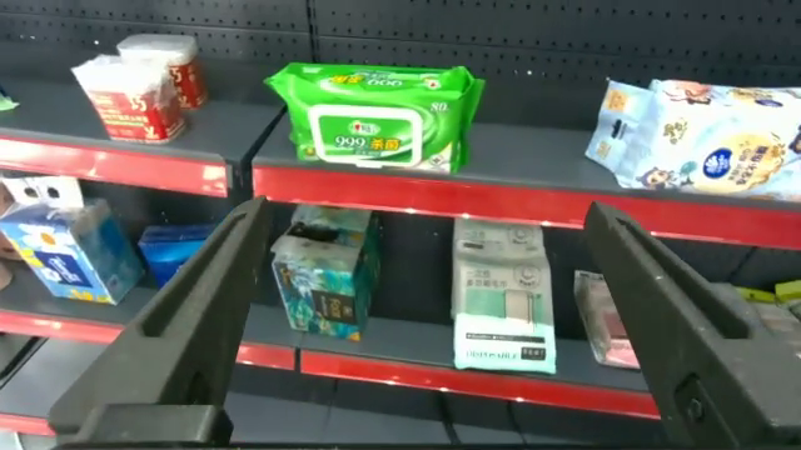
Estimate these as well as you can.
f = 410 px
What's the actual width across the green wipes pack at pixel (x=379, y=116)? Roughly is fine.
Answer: 10 centimetres
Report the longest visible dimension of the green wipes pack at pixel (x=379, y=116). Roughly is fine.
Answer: 19 centimetres
